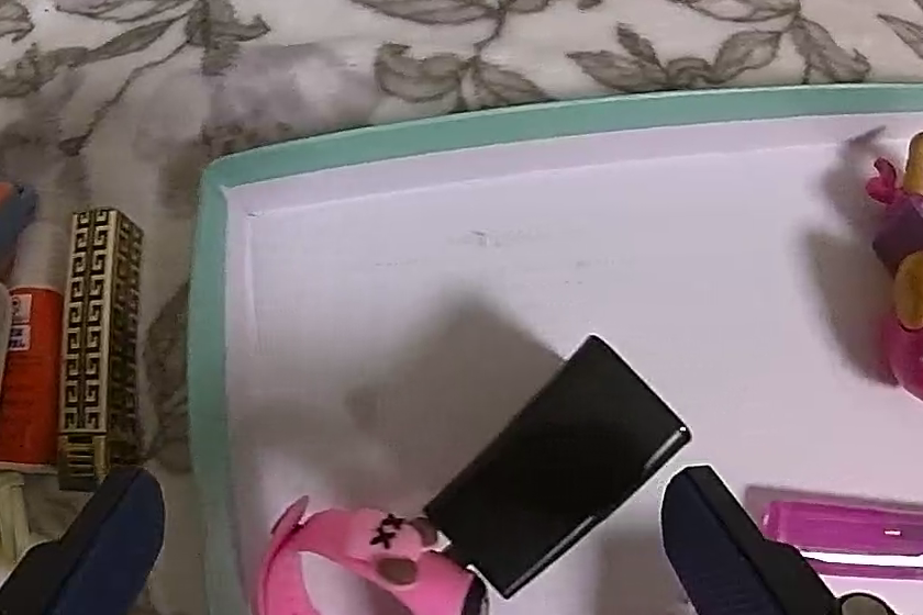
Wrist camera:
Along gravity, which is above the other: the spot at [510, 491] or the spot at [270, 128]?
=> The spot at [510, 491].
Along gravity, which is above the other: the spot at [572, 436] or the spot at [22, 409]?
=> The spot at [572, 436].
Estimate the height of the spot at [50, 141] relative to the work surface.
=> 0 millimeters.
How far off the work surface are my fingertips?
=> 41 millimeters.
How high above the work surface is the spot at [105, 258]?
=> 18 millimeters.
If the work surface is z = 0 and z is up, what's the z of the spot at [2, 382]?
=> 19 millimeters.
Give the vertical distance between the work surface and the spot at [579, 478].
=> 41 millimeters.
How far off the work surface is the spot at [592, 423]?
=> 42 millimeters.
